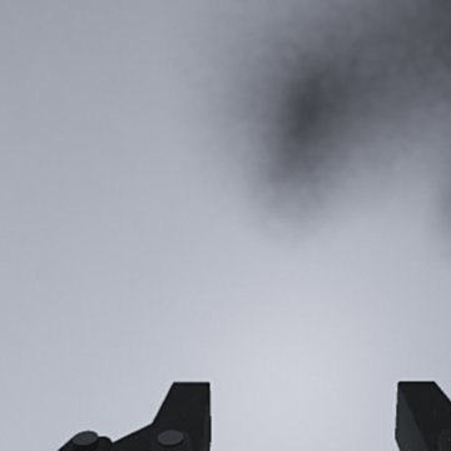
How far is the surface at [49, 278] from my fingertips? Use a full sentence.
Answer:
The distance separating the surface at [49, 278] from the fingertips is 0.121 metres.
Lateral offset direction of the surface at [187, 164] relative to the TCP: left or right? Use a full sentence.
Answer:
With respect to the fingers, the surface at [187, 164] is located on the left.
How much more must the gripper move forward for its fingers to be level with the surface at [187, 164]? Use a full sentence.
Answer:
Along where the gripper points, the separation between its tips and the surface at [187, 164] is 0.079 metres.
